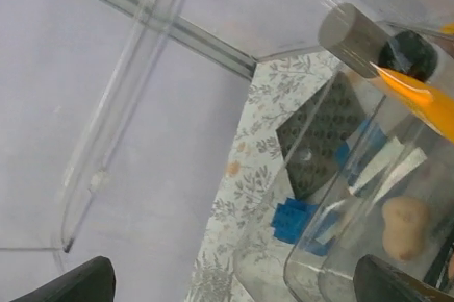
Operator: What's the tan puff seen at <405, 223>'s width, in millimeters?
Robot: 35 millimeters.
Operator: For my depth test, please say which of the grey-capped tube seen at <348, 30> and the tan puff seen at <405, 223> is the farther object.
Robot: The tan puff.
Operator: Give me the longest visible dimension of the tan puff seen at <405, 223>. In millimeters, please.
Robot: 53 millimeters.
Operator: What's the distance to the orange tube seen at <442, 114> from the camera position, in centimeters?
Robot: 24.3 centimeters.
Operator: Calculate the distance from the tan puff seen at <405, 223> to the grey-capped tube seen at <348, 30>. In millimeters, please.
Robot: 167 millimeters.
